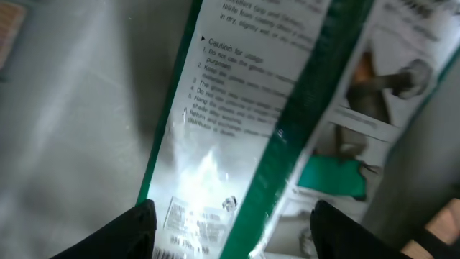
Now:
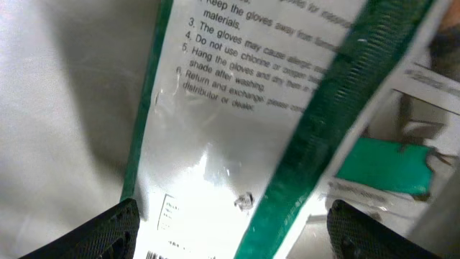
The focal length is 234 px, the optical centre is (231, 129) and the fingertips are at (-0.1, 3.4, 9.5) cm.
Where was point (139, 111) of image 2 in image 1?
[155, 138]
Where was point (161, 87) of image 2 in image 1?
[173, 121]
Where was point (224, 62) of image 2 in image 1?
[215, 105]
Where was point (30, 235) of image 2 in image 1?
[60, 238]
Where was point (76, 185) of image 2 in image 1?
[100, 199]
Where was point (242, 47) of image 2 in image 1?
[226, 96]
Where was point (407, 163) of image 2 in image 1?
[346, 173]
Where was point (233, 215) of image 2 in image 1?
[222, 216]
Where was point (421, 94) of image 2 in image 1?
[347, 124]
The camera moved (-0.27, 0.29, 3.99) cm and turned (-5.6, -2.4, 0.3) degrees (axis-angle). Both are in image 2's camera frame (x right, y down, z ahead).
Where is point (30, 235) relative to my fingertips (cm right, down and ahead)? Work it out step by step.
Match in image 1: (60, 238)
Lens distortion: small
Without the rotation = (60, 238) rotated by (5.6, 2.4, -0.3) degrees = (81, 209)
Parallax in x = 81 − 30 = 51 px
Pixels from centre = 81 − 231 = -150 px
Depth = (focal length × move right − pixels from centre × move ahead) / parallax = (234 × (-0.27) − (-150) × 3.99) / 51 = (-63.18 − (-598.5)) / 51 = 535.32 / 51 = 10.5 cm
Right of the camera = (x − centre x) × depth / focal length = (30 − 231) × 10.5 / 234 = -9.0 cm
Down from the camera = (y − centre y) × depth / focal length = (235 − 129) × 10.5 / 234 = 4.8 cm
From the fingertips = (right, down, depth) − fingertips = (-9.0, 4.8, 10.5) − (-0.1, 3.4, 9.5) = (-8.9, 1.4, 1.0) cm
Between the fingers? no
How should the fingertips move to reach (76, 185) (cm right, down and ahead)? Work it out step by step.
Match in image 1: (100, 199)
Lens distortion: small
Without the rotation = (100, 199) rotated by (5.6, 2.4, -0.3) degrees = (116, 174)
Parallax in x = 116 − 76 = 40 px
Pixels from centre = 116 − 231 = -115 px
Depth = (focal length × move right − pixels from centre × move ahead) / parallax = (234 × (-0.27) − (-115) × 3.99) / 40 = (-63.18 − (-458.85)) / 40 = 395.67 / 40 = 9.9 cm
Right of the camera = (x − centre x) × depth / focal length = (76 − 231) × 9.9 / 234 = -6.6 cm
Down from the camera = (y − centre y) × depth / focal length = (185 − 129) × 9.9 / 234 = 2.4 cm
From the fingertips = (right, down, depth) − fingertips = (-6.6, 2.4, 9.9) − (-0.1, 3.4, 9.5) = (-6.5, -1.0, 0.4) cm
Between the fingers? no
